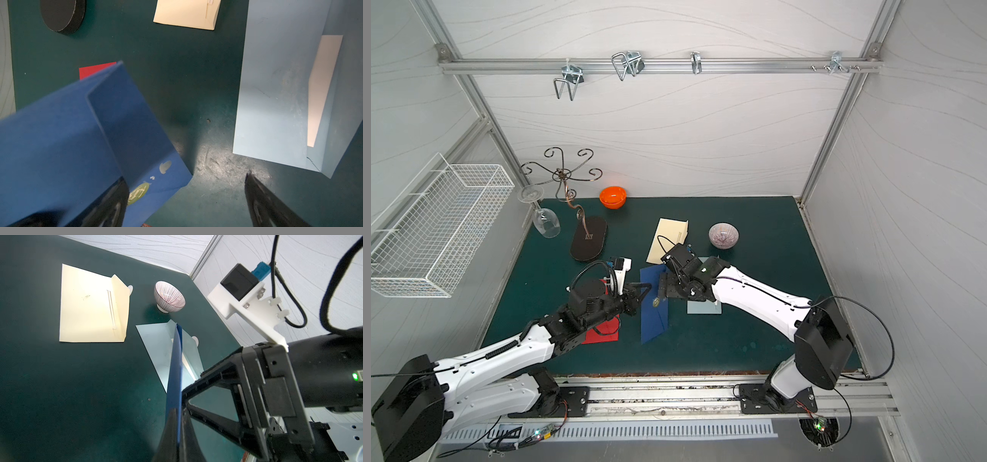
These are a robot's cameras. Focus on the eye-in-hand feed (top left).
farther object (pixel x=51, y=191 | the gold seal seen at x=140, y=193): The gold seal seen at x=140, y=193
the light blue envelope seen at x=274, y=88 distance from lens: 7 inches
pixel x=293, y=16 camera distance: 6 inches
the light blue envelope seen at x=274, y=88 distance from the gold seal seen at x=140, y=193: 8 inches
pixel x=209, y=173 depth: 8 inches
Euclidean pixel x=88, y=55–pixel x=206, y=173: 13 inches
